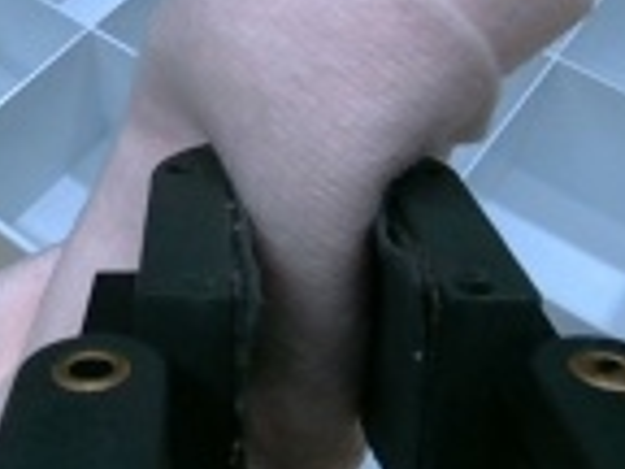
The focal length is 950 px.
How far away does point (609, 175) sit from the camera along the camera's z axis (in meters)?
0.316

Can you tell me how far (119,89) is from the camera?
30.8cm

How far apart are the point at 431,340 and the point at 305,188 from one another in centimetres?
1.9

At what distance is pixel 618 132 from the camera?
301mm

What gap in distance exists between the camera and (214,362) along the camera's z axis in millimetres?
73

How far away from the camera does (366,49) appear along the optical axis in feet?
0.265

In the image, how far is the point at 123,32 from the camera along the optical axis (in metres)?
0.308

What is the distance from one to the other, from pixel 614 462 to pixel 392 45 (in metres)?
0.037

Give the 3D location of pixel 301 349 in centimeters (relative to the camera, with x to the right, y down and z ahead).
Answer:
(-0.1, 1.1, 9.2)

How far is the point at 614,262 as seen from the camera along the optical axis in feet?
1.082

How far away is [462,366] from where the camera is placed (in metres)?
0.075

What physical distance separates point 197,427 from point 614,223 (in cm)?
27.8

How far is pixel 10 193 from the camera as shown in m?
0.299

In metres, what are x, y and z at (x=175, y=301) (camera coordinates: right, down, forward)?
(-0.010, 0.005, 0.071)

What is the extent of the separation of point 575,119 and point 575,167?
21 millimetres

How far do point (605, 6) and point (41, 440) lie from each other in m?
0.318

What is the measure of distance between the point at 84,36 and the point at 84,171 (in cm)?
5.6

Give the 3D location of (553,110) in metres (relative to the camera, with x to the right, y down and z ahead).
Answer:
(0.076, -0.040, 0.309)
